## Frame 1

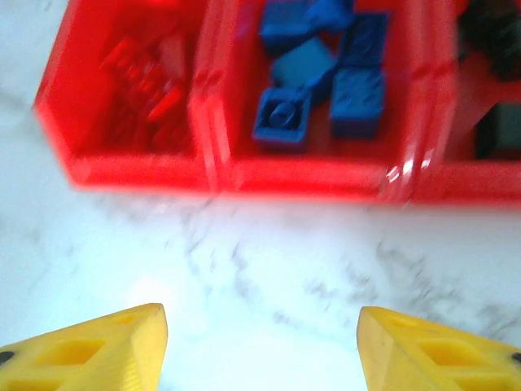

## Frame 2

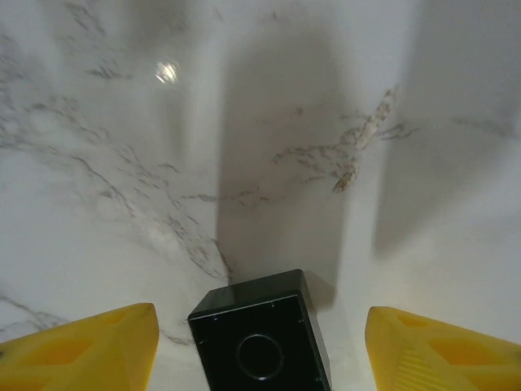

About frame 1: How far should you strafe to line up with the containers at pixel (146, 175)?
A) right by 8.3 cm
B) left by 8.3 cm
B)
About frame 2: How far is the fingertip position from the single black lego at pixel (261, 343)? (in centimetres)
0.9 cm
